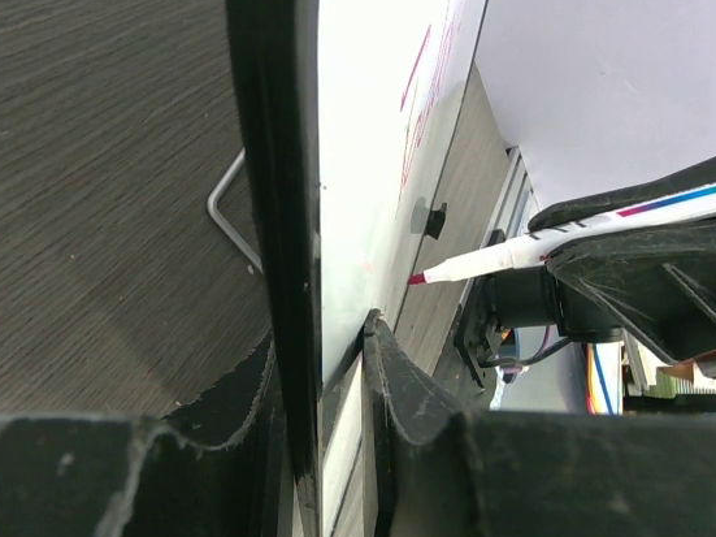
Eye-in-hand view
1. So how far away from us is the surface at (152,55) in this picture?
approximately 0.237 meters
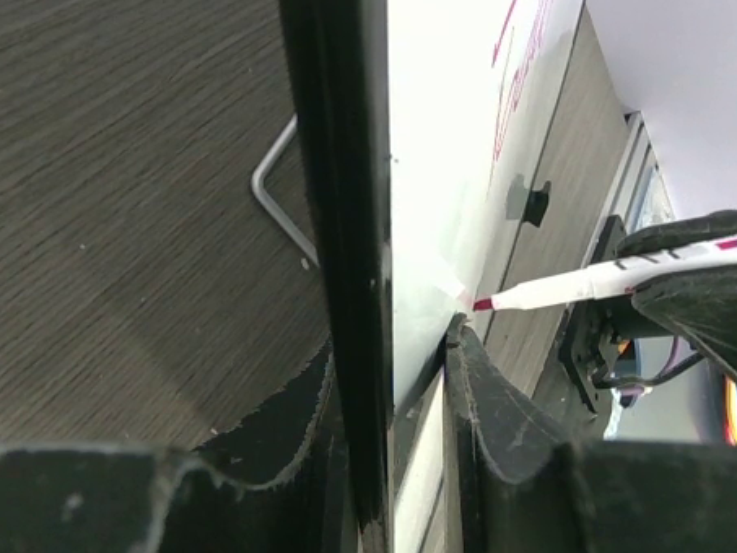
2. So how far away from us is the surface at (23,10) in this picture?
approximately 0.198 meters
